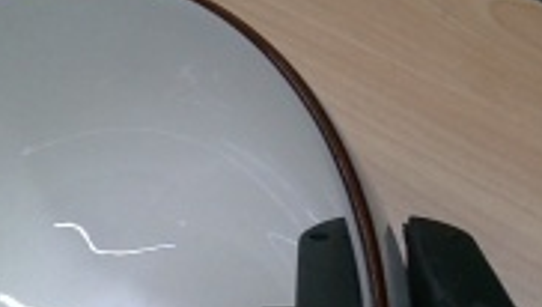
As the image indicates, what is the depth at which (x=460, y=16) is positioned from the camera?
0.281 m

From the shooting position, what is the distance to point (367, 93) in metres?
0.266

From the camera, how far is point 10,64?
0.153 m

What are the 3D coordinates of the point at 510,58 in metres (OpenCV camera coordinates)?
(0.101, -0.040, 0.269)

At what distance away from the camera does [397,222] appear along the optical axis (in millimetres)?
237

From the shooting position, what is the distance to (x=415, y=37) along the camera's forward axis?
27.7cm

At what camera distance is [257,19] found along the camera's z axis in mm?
287

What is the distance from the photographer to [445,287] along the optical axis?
7.9 cm

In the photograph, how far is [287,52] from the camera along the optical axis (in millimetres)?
278

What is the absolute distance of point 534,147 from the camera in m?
0.249
